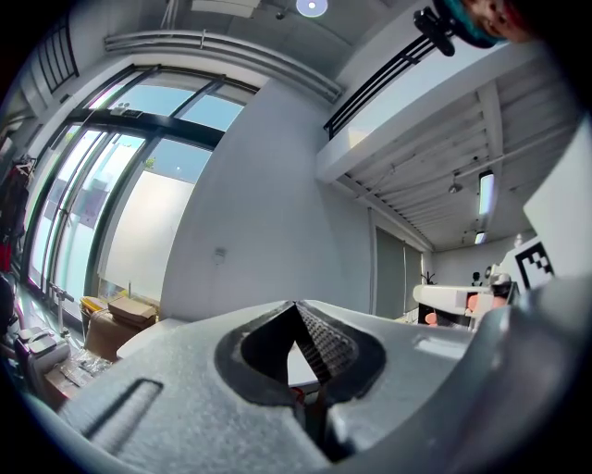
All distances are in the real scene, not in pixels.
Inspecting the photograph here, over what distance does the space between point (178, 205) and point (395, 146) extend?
2.40 meters

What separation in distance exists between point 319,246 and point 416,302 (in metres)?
4.02

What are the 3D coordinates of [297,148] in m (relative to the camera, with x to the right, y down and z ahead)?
(0.036, -1.092, 1.621)

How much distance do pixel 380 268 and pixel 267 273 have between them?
83.08 inches

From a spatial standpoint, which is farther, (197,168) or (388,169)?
(388,169)

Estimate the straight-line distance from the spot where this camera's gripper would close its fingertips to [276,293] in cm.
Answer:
114.9

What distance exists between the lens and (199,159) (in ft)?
4.25

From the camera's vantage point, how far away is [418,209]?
2229mm

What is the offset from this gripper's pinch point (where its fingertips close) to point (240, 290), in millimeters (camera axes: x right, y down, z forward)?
(-434, 396, 910)

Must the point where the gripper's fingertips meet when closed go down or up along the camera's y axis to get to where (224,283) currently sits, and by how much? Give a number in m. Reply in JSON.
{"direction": "down", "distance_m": 0.334}

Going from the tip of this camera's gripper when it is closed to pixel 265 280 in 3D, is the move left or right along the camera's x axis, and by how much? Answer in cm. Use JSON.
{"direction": "left", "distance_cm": 25.8}

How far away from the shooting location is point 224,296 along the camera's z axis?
95.1 centimetres

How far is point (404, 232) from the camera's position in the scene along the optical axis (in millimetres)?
2771

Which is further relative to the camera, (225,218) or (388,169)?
(388,169)

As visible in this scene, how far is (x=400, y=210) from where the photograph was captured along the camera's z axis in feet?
7.87

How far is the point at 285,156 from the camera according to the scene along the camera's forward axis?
1498mm

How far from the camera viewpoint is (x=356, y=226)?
186.7 cm

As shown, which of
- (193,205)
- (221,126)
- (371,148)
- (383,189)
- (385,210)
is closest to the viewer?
(193,205)

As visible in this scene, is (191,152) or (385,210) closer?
(191,152)

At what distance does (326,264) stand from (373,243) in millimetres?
1006

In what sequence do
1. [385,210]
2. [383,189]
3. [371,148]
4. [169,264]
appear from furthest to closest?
[385,210], [383,189], [371,148], [169,264]

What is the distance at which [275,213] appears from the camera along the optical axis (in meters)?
1.30

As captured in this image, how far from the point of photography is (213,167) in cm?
108.8

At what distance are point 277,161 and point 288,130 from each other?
637mm

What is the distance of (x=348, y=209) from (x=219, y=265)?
5.500ft

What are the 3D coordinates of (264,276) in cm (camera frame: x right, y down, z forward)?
(-25.8, 36.1, 113.4)

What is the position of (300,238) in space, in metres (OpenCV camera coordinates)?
(0.055, 0.047, 1.378)
